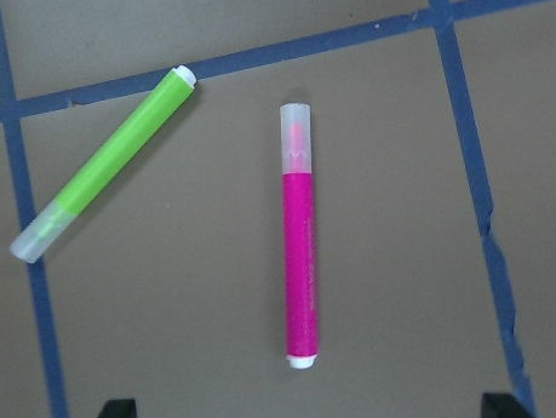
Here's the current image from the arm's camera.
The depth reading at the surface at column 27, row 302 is 30.7 cm.
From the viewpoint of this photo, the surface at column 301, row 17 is 30.1 cm away.
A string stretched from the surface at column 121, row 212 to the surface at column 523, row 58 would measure 22.6 cm.
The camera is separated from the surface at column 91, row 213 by 30.6 cm.
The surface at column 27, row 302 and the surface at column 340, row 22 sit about 22.8 cm from each other.
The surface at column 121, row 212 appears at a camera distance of 30.5 cm.
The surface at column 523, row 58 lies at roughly 29.2 cm from the camera.
